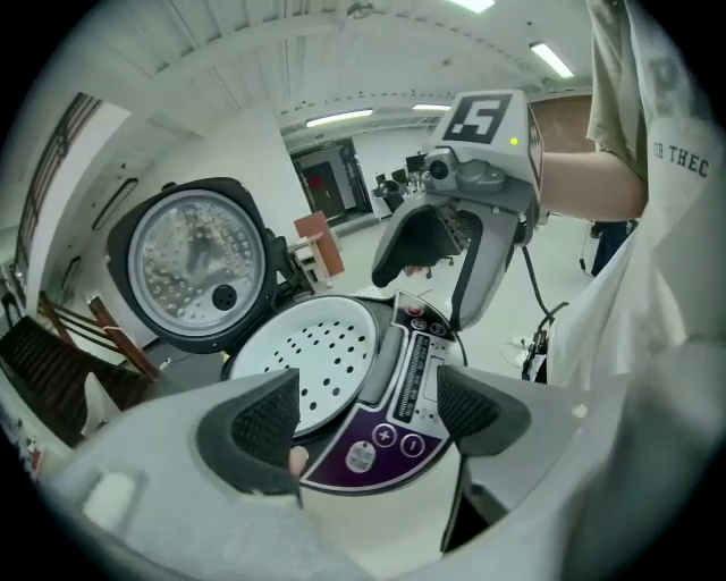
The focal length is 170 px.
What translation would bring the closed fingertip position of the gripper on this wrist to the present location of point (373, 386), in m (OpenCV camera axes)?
(-0.002, 0.026, 0.013)

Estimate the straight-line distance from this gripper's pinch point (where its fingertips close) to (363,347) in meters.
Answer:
0.144

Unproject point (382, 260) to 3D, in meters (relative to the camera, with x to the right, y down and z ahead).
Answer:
(0.017, -0.025, 0.168)

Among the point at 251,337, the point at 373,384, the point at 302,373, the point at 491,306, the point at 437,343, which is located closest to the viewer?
the point at 373,384

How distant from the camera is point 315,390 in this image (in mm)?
204

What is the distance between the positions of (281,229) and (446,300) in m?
2.376

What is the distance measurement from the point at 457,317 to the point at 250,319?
0.344 metres

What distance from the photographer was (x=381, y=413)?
0.107 meters

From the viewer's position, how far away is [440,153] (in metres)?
0.110

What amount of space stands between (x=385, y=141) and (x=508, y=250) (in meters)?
5.616

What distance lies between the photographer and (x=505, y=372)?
2.748 ft

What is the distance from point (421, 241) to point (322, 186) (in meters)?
5.331

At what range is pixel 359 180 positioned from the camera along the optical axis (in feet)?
15.550

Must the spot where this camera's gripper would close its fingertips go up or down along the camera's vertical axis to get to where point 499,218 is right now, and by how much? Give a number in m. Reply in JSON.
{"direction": "up", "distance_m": 0.102}

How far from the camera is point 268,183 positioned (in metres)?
1.990

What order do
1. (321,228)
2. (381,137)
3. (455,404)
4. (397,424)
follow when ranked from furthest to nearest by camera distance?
(381,137) → (321,228) → (397,424) → (455,404)

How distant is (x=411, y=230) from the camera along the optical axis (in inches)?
6.77

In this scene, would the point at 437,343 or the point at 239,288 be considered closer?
the point at 437,343

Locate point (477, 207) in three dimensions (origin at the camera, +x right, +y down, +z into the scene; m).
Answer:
(0.088, -0.062, 0.115)

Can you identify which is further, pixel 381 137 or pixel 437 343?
pixel 381 137

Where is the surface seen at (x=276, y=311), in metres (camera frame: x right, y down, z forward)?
(-0.192, 0.056, 0.339)

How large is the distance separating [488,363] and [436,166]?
1.266 m

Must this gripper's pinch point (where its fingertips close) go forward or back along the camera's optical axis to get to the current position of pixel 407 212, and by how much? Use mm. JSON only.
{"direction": "forward", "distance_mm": 52}

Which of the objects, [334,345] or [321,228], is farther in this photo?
[321,228]

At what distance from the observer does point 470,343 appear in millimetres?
1101

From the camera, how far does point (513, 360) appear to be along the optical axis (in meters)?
0.871

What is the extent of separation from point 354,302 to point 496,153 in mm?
259
